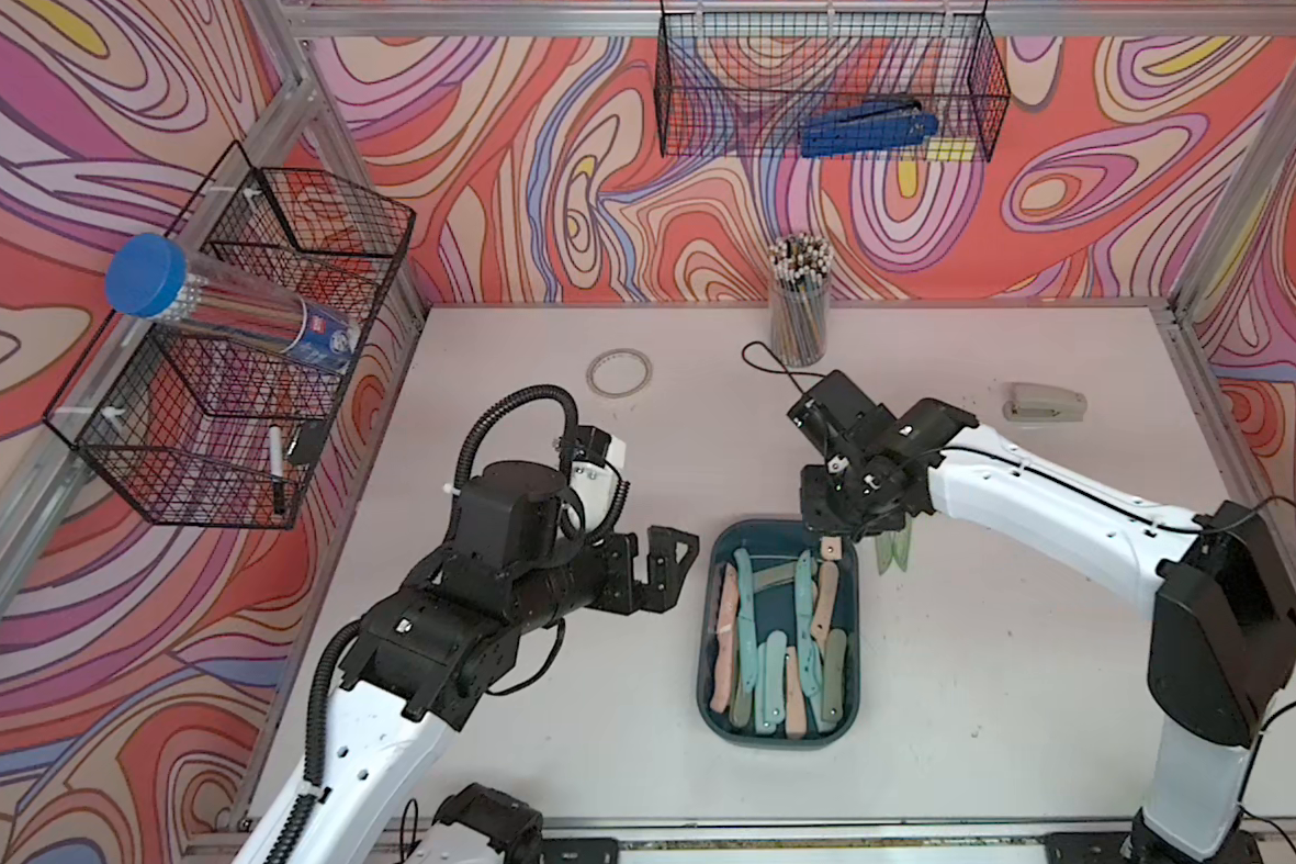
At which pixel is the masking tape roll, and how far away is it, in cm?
(650, 372), 114.7 cm
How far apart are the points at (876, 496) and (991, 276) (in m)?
0.712
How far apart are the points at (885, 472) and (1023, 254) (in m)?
0.716
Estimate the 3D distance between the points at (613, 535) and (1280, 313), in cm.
92.2
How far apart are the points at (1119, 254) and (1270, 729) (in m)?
0.826
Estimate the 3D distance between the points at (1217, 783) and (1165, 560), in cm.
20.3
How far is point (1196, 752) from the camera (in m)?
0.556
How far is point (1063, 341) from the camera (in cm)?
119.6
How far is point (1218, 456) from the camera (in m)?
1.084
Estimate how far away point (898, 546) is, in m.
0.970
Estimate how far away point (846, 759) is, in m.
0.823
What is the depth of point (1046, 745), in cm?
84.1
